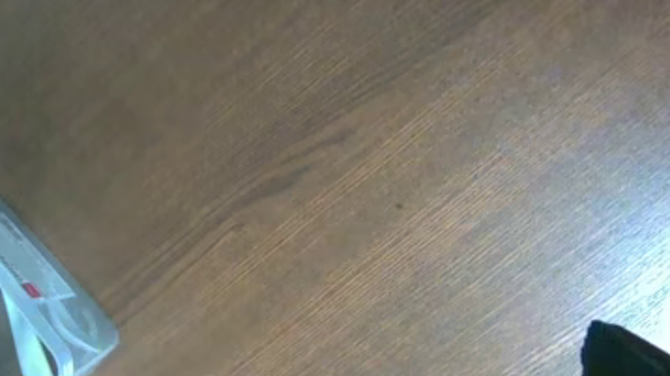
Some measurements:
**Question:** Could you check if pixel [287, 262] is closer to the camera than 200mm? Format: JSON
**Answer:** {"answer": false}

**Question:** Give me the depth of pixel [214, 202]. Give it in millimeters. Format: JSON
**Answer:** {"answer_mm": 421}

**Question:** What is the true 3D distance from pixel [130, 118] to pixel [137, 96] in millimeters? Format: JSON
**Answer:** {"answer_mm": 17}

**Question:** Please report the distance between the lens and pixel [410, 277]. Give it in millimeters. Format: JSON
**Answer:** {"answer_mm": 412}

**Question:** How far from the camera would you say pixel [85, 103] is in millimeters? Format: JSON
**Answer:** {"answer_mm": 429}

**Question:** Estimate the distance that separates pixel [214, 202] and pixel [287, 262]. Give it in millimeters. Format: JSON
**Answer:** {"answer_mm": 65}

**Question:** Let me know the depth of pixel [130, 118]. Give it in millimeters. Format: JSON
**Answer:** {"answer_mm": 427}

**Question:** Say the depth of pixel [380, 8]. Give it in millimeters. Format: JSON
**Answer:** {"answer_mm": 418}

